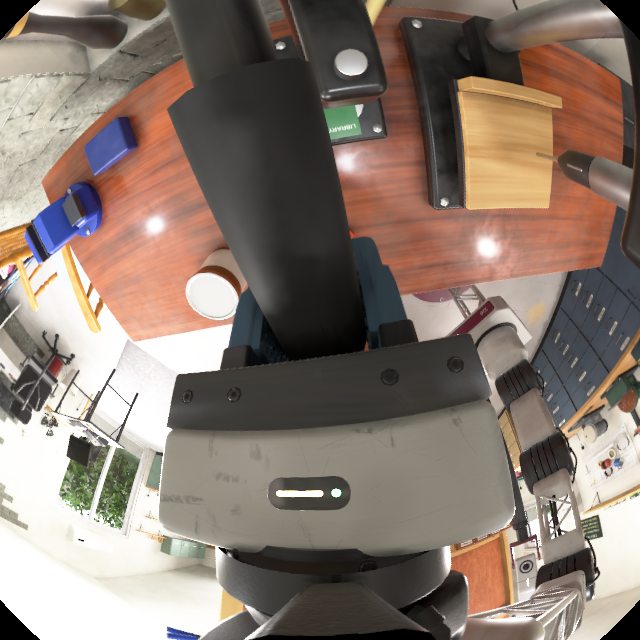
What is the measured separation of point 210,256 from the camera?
474 mm

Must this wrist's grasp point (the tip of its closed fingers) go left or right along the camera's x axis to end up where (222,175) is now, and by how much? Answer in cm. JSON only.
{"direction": "left", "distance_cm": 2.0}

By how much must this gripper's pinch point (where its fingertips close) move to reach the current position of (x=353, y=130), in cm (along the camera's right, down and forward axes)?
(5.0, -25.8, 17.7)

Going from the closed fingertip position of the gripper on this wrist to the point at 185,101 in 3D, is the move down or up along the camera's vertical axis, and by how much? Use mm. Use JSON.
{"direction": "up", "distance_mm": 20}

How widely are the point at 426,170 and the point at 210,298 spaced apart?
1.518 ft

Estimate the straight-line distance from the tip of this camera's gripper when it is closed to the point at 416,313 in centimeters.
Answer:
167.6

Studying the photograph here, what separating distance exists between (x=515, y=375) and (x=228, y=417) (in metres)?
0.931

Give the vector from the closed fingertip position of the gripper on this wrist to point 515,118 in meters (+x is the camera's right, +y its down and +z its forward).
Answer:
(0.277, -0.262, 0.075)

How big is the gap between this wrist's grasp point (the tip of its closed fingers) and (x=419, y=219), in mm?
418

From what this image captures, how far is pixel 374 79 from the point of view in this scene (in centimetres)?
12.4

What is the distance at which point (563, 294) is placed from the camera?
1.451 metres

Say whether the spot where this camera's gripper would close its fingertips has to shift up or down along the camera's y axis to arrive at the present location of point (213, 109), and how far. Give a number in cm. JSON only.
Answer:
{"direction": "up", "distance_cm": 1.7}

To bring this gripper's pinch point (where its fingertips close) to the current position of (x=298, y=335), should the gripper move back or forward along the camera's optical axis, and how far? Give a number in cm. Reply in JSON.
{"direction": "back", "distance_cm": 4.7}

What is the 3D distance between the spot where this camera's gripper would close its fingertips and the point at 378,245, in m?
0.406

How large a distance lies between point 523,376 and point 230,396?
36.11 inches

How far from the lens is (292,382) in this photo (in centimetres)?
6.7

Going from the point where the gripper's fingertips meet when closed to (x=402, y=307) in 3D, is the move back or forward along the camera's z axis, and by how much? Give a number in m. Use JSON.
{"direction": "back", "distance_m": 0.047}

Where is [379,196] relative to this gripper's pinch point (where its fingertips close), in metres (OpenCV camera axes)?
(0.111, -0.206, 0.300)

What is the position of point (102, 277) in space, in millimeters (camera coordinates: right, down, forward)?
(-618, -121, 537)

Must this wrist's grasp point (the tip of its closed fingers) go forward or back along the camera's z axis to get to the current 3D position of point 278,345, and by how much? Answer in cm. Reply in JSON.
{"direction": "back", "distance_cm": 2.5}
